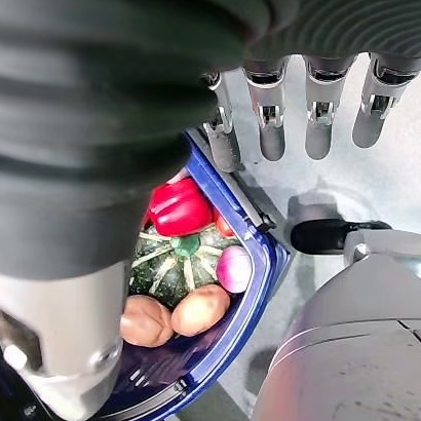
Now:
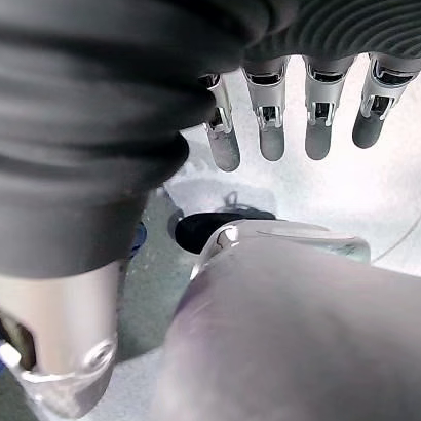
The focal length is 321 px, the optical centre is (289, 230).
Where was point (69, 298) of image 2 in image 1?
on the gripper
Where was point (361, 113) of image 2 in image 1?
on the gripper
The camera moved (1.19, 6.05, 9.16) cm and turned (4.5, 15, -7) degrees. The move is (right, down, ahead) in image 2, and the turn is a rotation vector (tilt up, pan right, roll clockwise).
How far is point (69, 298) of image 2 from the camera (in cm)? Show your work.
Match in image 1: it moves with the camera, so can't triangulate
Depth by eye ≈ 5.7 cm
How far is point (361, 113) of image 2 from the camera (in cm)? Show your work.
Match in image 1: it moves with the camera, so can't triangulate
Depth by eye ≈ 16.0 cm
